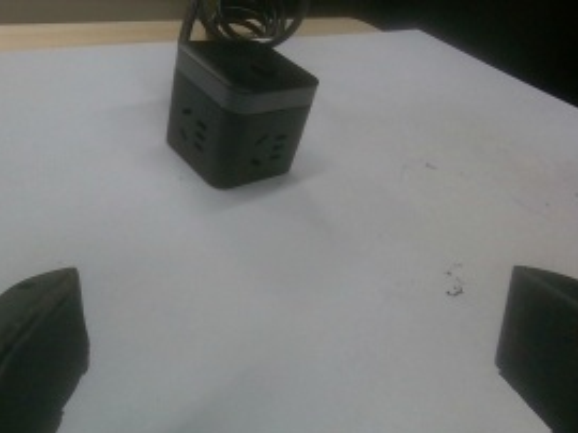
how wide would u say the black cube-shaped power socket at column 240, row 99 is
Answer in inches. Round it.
about 3 inches
